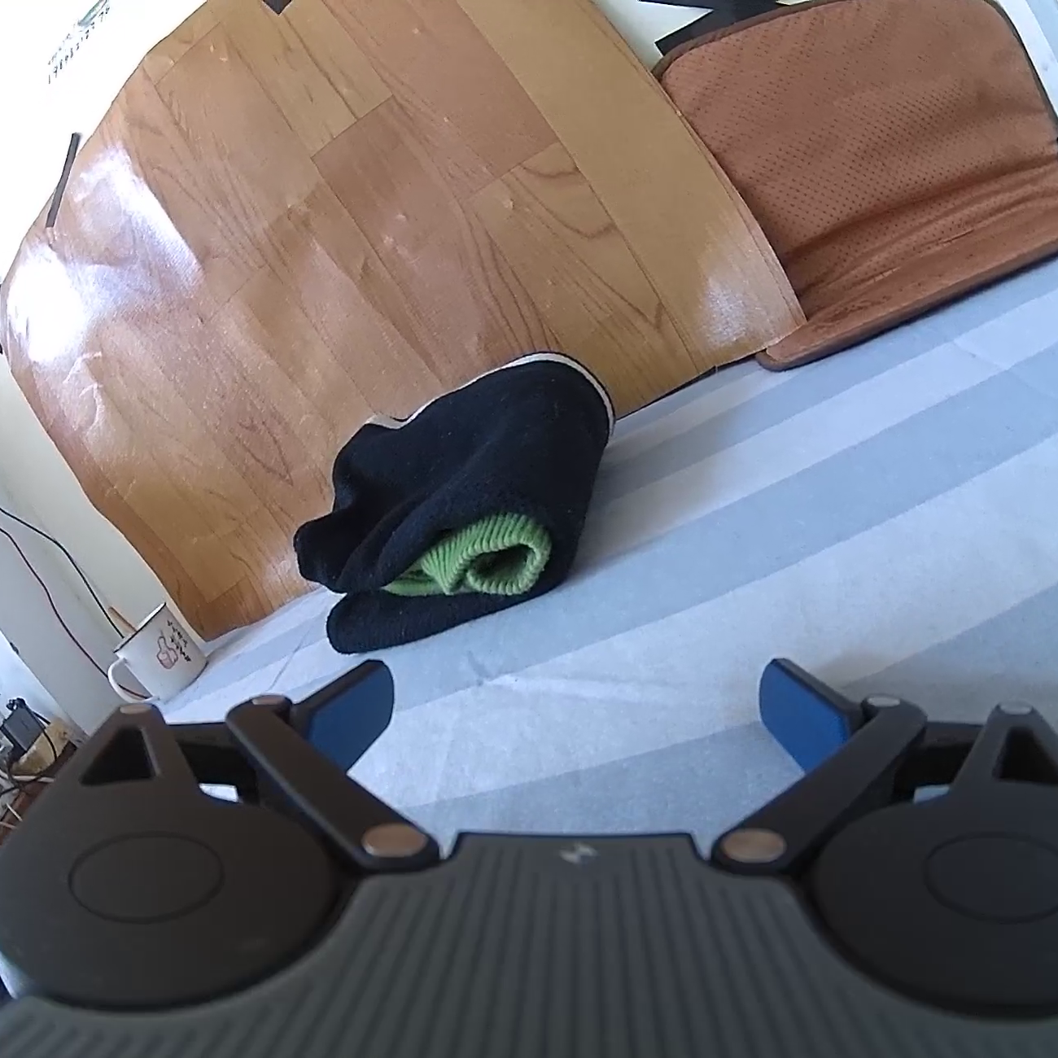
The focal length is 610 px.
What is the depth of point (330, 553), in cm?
30.8
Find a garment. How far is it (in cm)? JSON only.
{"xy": [499, 461], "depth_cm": 27.9}
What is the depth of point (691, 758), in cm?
14.7
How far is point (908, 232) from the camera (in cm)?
37.0
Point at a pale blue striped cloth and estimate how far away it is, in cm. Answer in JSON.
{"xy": [964, 512], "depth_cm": 15.8}
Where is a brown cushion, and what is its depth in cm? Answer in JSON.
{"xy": [888, 137], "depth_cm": 34.3}
